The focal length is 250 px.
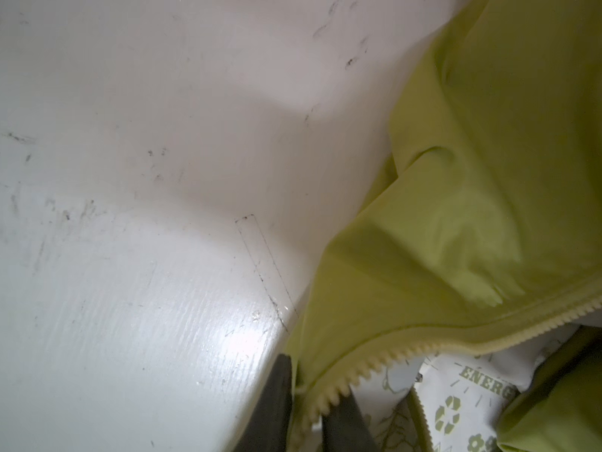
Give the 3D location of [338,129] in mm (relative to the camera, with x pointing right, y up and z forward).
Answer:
(25, 59, 163)

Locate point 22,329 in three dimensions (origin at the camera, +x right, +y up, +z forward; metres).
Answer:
(-0.154, -0.054, 0.144)

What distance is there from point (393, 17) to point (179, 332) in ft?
0.77

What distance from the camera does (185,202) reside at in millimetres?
152

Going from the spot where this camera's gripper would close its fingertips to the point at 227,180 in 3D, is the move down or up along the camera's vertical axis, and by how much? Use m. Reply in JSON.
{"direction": "up", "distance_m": 0.077}

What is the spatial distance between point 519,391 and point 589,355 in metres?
0.06

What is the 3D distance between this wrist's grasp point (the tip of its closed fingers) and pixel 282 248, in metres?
0.08

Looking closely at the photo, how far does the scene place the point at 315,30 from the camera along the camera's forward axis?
0.15 m

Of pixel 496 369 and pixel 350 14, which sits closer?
pixel 350 14

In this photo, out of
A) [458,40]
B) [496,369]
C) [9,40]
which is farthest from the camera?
[496,369]

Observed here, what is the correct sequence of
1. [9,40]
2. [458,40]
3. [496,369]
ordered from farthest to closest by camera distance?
[496,369] > [458,40] > [9,40]

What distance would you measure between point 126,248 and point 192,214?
0.134ft

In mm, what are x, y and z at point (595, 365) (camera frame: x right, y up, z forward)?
(222, -98, 182)

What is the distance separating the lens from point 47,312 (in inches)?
5.73

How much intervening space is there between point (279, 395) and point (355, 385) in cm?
2.2

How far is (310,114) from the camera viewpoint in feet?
0.52

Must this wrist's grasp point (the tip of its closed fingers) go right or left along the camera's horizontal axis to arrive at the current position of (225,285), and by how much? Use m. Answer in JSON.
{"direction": "left", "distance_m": 0.050}

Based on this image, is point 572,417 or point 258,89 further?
point 572,417

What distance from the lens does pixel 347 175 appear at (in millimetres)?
168

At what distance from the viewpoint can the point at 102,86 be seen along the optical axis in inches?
5.46

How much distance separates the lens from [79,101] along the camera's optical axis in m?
0.14

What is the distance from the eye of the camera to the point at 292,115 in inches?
6.18

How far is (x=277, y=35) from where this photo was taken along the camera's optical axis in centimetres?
15.1

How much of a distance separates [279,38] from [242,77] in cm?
3.2

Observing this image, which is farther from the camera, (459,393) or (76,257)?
(459,393)

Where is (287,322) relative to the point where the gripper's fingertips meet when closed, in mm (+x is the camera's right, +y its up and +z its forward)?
(-11, -11, 79)

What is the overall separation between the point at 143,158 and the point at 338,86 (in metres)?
0.12
